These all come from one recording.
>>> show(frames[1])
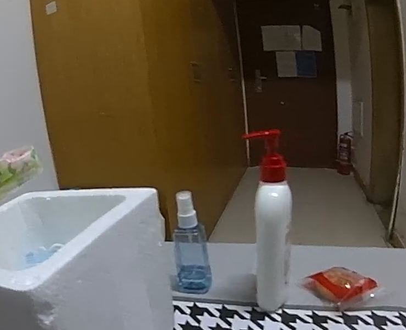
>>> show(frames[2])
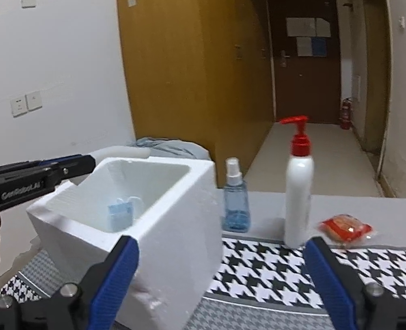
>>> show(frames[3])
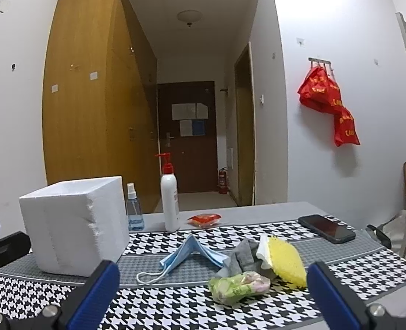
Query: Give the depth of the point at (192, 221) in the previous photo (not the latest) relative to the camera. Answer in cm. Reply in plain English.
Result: Seen from the camera, the point at (192, 221) in the previous photo (not the latest) lies at a depth of 26 cm.
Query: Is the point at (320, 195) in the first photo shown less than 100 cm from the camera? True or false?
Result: False.
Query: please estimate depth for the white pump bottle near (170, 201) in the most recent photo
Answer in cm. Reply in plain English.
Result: The distance between the camera and the white pump bottle near (170, 201) in the most recent photo comes out to 55 cm.
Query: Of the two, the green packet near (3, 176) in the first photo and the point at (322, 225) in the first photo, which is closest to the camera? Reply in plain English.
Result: From the camera's viewpoint, the closer of the green packet near (3, 176) in the first photo and the point at (322, 225) in the first photo is the green packet near (3, 176) in the first photo.
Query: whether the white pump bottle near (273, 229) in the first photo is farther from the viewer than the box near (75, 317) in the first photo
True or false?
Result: True.
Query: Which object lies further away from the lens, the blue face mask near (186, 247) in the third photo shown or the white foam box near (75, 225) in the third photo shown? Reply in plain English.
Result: Comparing the white foam box near (75, 225) in the third photo shown and the blue face mask near (186, 247) in the third photo shown, the more distant object is the blue face mask.
